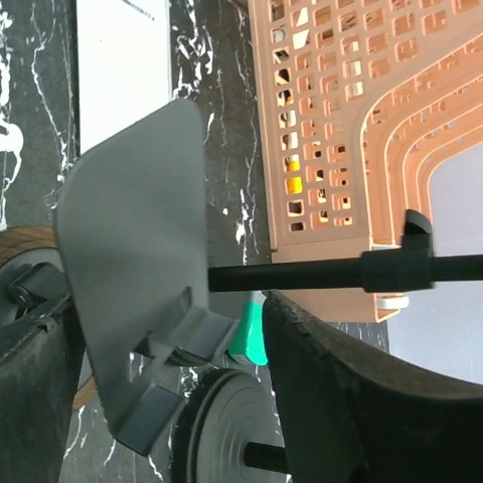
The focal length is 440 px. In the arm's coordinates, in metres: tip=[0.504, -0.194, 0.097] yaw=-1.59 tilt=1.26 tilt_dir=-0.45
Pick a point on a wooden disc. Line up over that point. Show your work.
Wooden disc: at (8, 244)
Going straight down, the gripper lands at: (164, 297)
Offset right in the image ~ -0.012 m
Offset up in the image ~ 0.026 m
Image right, in the arm's axes = (cos(yaw), sin(yaw)) = (cos(-1.59), sin(-1.59)) = (-0.019, -1.000)
Image up, in the arm's axes = (-sin(yaw), cos(yaw)) = (1.000, -0.019)
Move = offset right * image right + offset up * image up = -0.012 * (-0.019, -1.000) + 0.026 * (1.000, -0.019) = (0.026, 0.012) m
Goal = tip + move = (0.504, -0.194) + (0.026, 0.012) = (0.530, -0.182) m
Length of the move = sqrt(0.026**2 + 0.012**2) = 0.029 m
Lined up before moving (within 0.02 m)? 0.029 >= 0.02, so no
